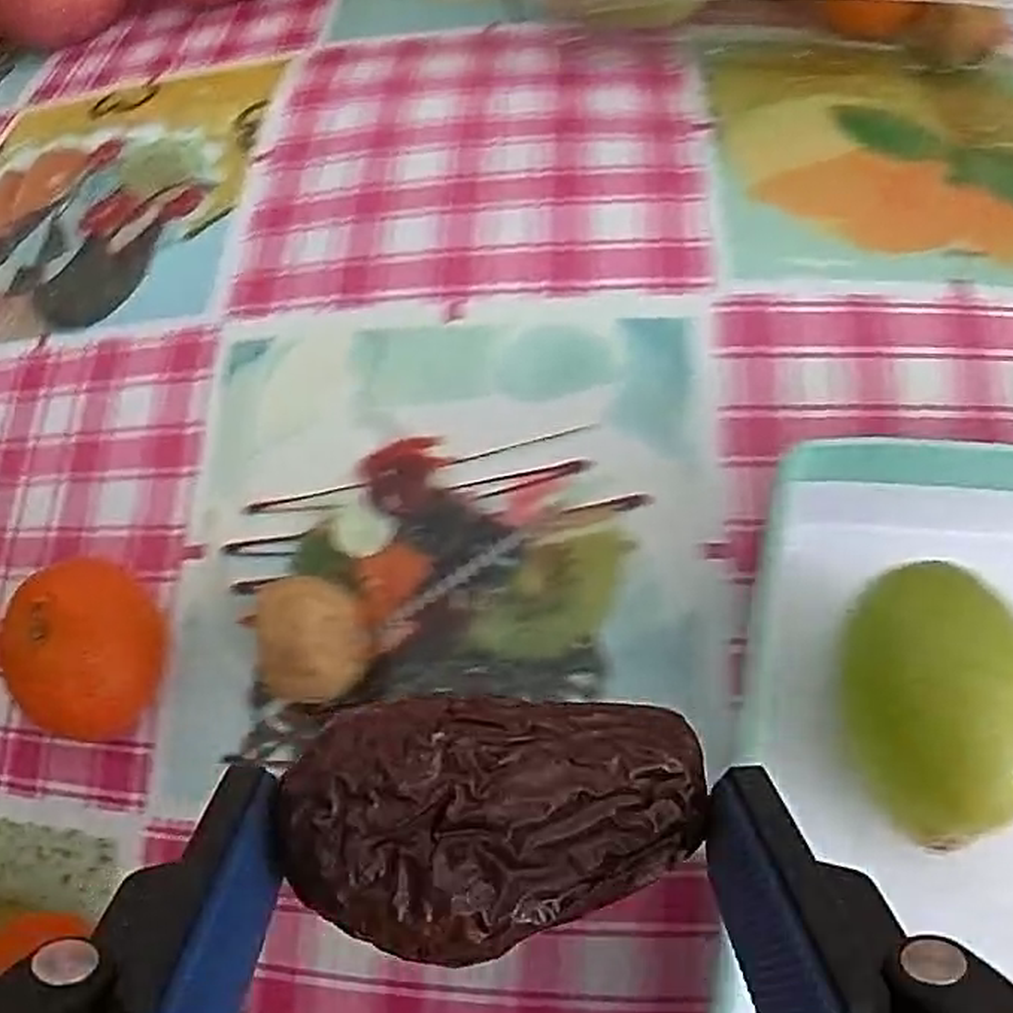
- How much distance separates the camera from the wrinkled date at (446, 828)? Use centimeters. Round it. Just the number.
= 10
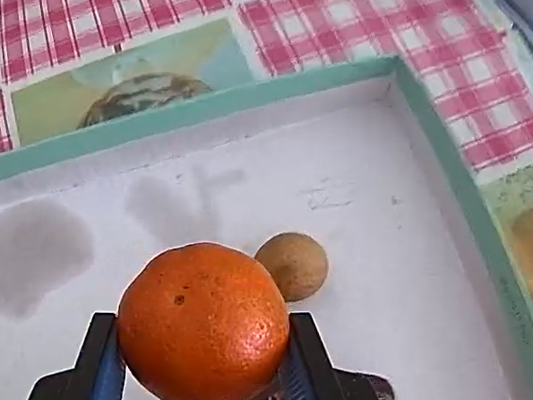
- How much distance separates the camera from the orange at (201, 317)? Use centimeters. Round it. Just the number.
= 10
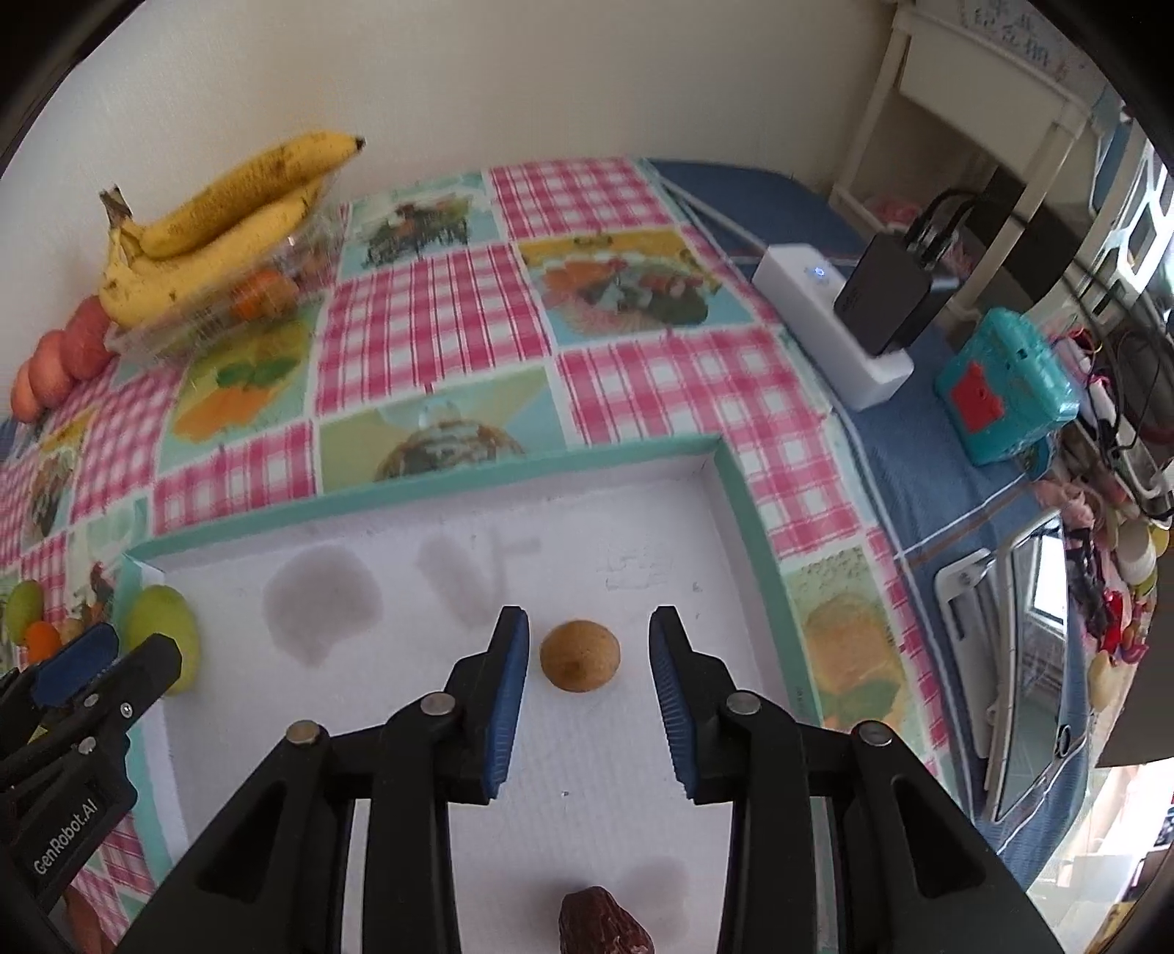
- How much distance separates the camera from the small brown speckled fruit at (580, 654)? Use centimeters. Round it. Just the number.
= 14
